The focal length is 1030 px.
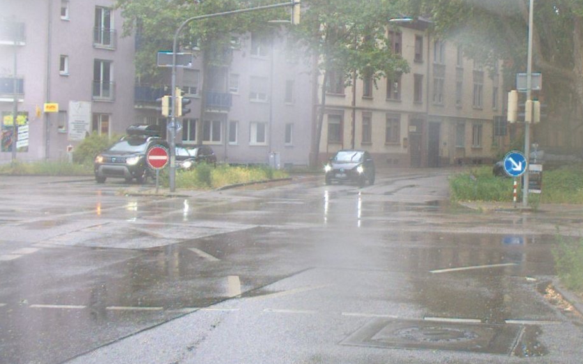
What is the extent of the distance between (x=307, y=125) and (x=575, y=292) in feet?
205

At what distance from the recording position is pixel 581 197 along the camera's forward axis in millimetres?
31300

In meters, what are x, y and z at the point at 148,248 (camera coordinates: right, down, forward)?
(-4.06, 1.81, 30.25)

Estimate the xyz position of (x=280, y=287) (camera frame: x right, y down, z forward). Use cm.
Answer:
(-11, 102, 1064)

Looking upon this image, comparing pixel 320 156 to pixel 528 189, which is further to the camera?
pixel 320 156

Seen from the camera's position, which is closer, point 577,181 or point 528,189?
point 528,189

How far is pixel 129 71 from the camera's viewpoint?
192 feet

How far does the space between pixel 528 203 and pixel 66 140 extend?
1262 inches

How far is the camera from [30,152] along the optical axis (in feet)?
178

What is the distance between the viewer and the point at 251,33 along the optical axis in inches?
2254

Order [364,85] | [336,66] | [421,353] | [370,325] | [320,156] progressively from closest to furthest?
[421,353] < [370,325] < [336,66] < [320,156] < [364,85]

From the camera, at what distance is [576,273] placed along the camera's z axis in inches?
433

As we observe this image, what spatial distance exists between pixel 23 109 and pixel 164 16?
886 centimetres

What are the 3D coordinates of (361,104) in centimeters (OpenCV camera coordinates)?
(533, -560, 7800)

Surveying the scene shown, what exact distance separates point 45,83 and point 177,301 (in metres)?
26.9

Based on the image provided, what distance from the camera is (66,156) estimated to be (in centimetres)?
5536

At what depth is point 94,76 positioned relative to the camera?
5667cm

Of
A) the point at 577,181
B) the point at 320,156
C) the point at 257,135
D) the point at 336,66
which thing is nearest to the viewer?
the point at 577,181

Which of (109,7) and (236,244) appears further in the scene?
(109,7)

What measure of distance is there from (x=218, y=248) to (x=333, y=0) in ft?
133

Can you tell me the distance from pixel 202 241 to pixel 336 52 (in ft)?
114

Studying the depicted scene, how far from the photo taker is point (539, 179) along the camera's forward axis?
3161cm

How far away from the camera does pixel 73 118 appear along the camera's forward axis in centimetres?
5566
